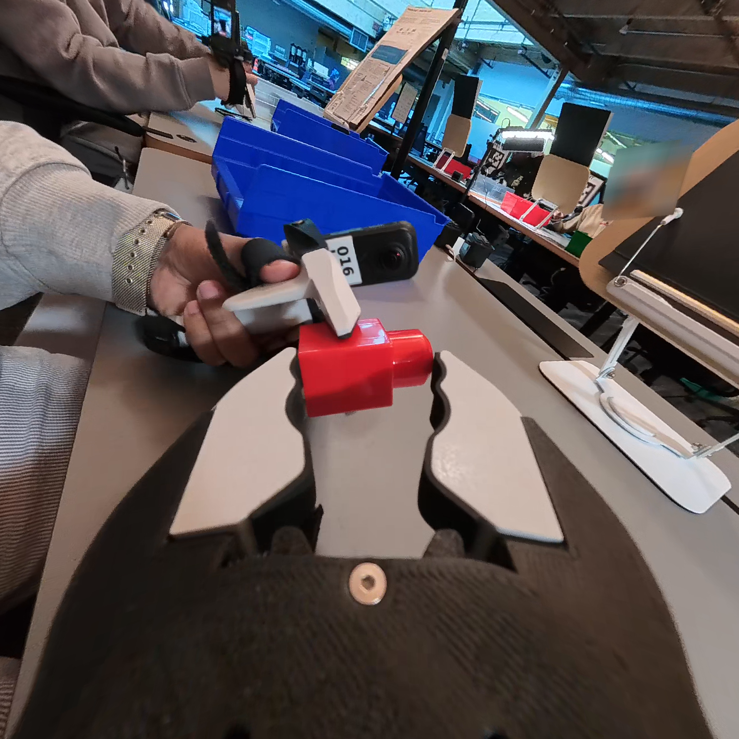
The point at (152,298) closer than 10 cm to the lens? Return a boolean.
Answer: false
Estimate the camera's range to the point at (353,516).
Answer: 18.9 cm
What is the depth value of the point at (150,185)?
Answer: 41.9 cm
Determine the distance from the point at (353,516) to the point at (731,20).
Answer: 682.6 cm
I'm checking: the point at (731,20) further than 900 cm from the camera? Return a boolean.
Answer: false
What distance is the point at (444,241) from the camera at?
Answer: 72.1 cm
